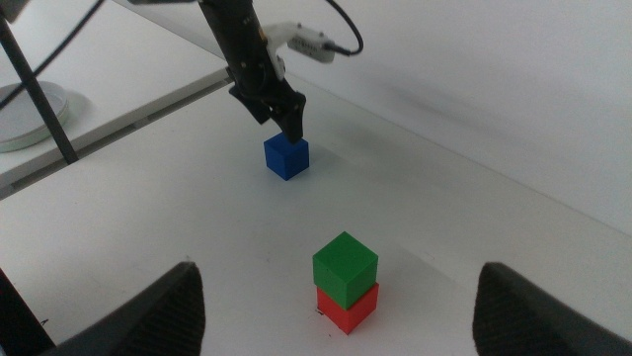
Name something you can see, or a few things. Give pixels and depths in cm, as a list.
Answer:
- dark pole (40, 99): 64.3 cm

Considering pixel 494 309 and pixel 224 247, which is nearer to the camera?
pixel 494 309

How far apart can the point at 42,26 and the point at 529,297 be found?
129.4 centimetres

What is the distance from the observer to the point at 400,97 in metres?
0.759

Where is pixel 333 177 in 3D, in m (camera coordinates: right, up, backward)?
(0.038, 0.004, -0.700)

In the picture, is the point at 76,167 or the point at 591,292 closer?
the point at 591,292

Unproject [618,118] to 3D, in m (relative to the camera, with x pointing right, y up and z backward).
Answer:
(0.374, 0.075, -0.541)

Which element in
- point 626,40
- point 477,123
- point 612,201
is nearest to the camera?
point 626,40

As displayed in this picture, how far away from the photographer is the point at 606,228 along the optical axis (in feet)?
2.044

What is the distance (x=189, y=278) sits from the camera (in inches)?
4.19

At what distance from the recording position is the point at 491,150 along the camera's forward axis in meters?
0.690

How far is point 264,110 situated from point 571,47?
397 mm

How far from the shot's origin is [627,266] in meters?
0.578

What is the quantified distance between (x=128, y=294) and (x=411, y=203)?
0.403 meters

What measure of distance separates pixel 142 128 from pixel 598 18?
0.695m

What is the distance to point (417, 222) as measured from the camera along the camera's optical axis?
631 millimetres

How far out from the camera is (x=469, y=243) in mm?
605

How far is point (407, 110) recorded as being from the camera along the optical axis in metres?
0.764
